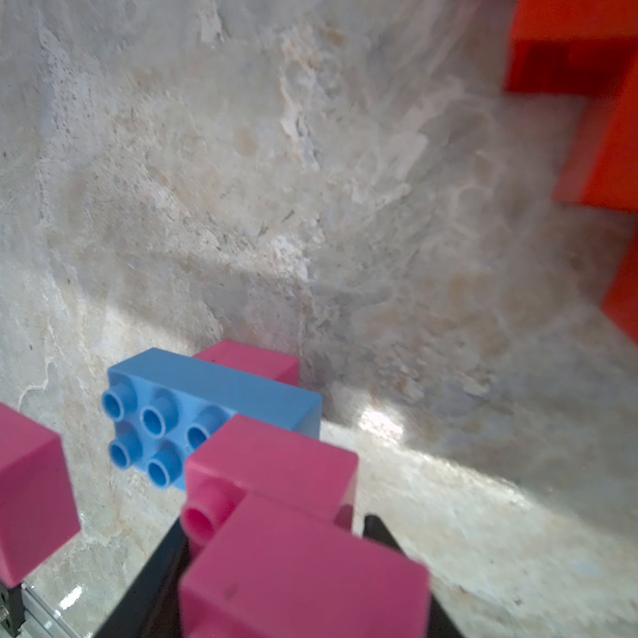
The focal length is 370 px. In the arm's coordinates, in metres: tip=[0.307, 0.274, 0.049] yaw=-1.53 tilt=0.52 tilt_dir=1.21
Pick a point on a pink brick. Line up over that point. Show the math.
Pink brick: at (287, 585)
Going straight down, the gripper lands at: (337, 457)
Error right in the image: about 0.016 m (measured in the arm's xy plane; from this camera angle, the point appears left of the landing spot)
Error up in the image: about 0.026 m (measured in the arm's xy plane; from this camera angle, the point appears below the landing spot)
Image right, in the arm's axes = (cos(yaw), sin(yaw)) = (cos(-1.53), sin(-1.53)) = (0.041, -0.999)
Image up, in the arm's axes = (-sin(yaw), cos(yaw)) = (0.999, 0.041)
Move = error right * image right + error up * image up = 0.016 * (0.041, -0.999) + 0.026 * (0.999, 0.041) = (0.027, -0.015) m
Goal = tip + move = (0.307, 0.274) + (0.027, -0.015) = (0.334, 0.259) m
Distance to move = sqrt(0.027^2 + (-0.015)^2) = 0.031 m
Lined up to begin with (within 0.02 m)? 0.031 >= 0.02, so no
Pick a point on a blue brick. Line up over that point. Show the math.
Blue brick: at (172, 397)
Going straight down, the gripper lands at: (337, 457)
Error right in the image: about -0.036 m
Error up in the image: about 0.029 m
Image right, in the arm's axes = (cos(yaw), sin(yaw)) = (cos(-1.53), sin(-1.53)) = (0.041, -0.999)
Image up, in the arm's axes = (-sin(yaw), cos(yaw)) = (0.999, 0.041)
Move = error right * image right + error up * image up = -0.036 * (0.041, -0.999) + 0.029 * (0.999, 0.041) = (0.027, 0.037) m
Goal = tip + move = (0.307, 0.274) + (0.027, 0.037) = (0.334, 0.311) m
Distance to move = sqrt(0.027^2 + 0.037^2) = 0.046 m
Lined up to begin with (within 0.02 m)? 0.046 >= 0.02, so no
